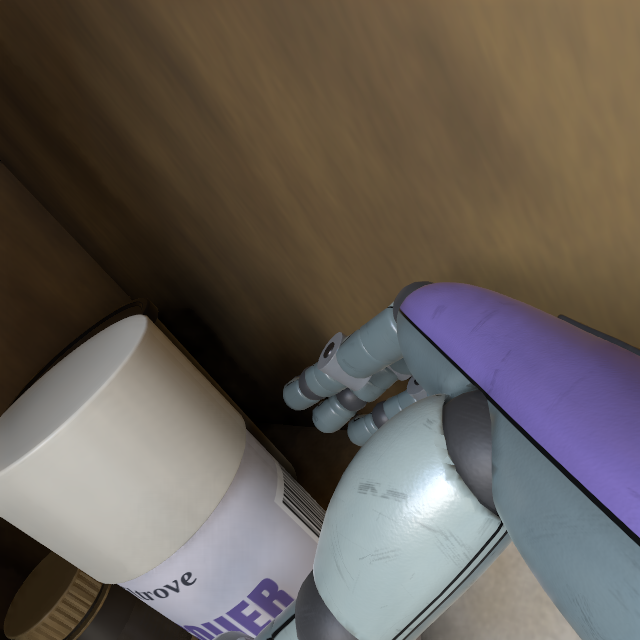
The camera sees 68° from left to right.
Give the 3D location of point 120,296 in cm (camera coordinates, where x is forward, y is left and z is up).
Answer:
(38.3, 16.1, 1.9)

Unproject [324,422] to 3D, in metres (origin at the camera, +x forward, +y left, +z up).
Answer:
(0.199, -0.002, -0.043)

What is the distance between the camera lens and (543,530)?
61 mm

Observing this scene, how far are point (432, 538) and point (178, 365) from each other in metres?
0.10

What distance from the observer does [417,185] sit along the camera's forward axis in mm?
186

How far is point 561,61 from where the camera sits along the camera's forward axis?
0.14 metres

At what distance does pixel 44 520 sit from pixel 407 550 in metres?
0.10

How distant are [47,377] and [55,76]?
0.550 ft

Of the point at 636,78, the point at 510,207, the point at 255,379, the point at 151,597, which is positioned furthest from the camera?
the point at 255,379

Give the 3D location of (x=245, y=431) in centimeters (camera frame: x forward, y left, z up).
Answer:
(16.9, 2.7, -4.0)

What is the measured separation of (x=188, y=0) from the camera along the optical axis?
178mm

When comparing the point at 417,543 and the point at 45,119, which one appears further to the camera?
the point at 45,119

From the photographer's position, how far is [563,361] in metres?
0.07

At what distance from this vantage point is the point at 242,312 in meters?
0.32

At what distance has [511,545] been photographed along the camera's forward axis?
0.23 meters

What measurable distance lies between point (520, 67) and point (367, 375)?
0.10 meters

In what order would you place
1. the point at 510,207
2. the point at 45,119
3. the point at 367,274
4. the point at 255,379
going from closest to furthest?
the point at 510,207
the point at 367,274
the point at 45,119
the point at 255,379

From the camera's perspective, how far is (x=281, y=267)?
0.867 ft

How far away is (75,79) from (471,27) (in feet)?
0.65

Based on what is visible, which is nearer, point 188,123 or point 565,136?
point 565,136

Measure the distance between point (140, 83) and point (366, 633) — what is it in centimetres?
23.2

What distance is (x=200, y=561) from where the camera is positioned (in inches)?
5.81

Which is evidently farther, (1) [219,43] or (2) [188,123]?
(2) [188,123]
